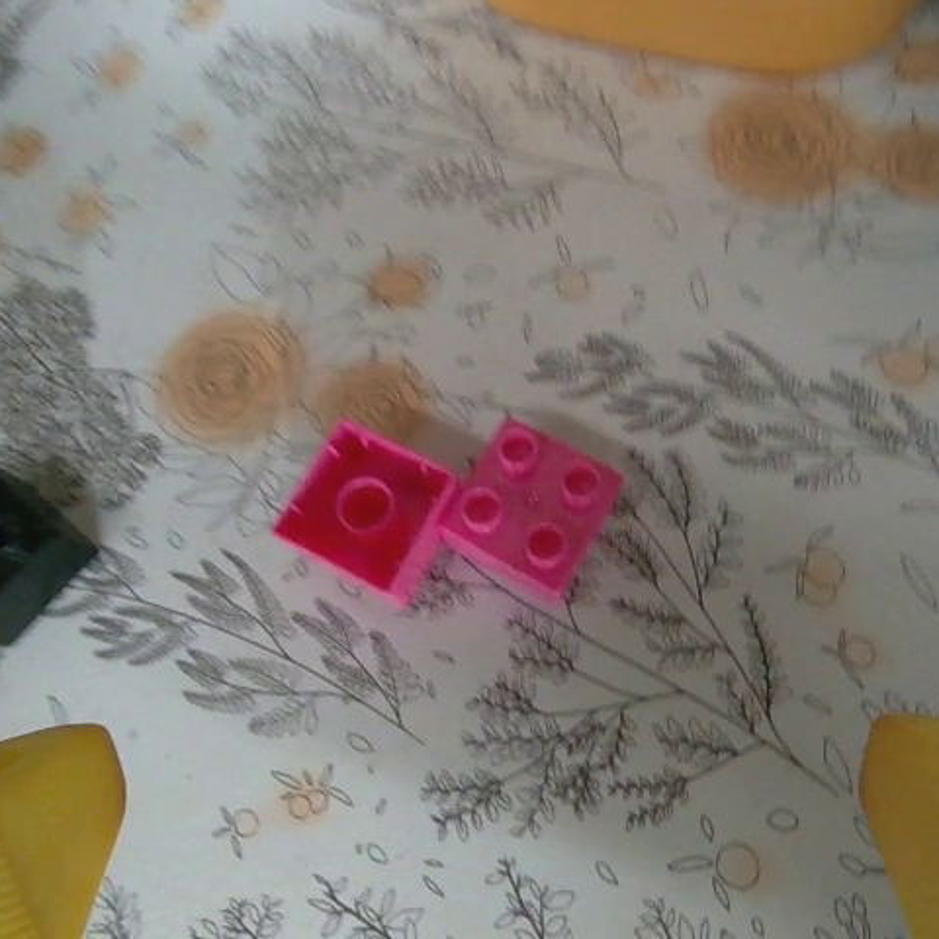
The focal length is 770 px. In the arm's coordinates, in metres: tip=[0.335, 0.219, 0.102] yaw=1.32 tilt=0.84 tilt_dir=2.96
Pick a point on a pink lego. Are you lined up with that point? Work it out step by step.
Pink lego: at (370, 499)
Going straight down, the gripper lands at: (520, 772)
Error right in the picture ≈ -0.030 m
Error up in the picture ≈ 0.058 m
Picture right, in the arm's axes = (cos(yaw), sin(yaw)) = (cos(1.32), sin(1.32)) = (0.248, 0.969)
Picture up, in the arm's axes = (-sin(yaw), cos(yaw)) = (-0.969, 0.248)
Move = error right × picture right + error up × picture up = -0.030 × (0.248, 0.969) + 0.058 × (-0.969, 0.248) = (-0.064, -0.015) m
Goal = tip + move = (0.335, 0.219) + (-0.064, -0.015) = (0.271, 0.204) m
Distance to move = √((-0.064)² + (-0.015)²) = 0.066 m
Lined up (within 0.02 m)? 0.066 ≥ 0.02, so no
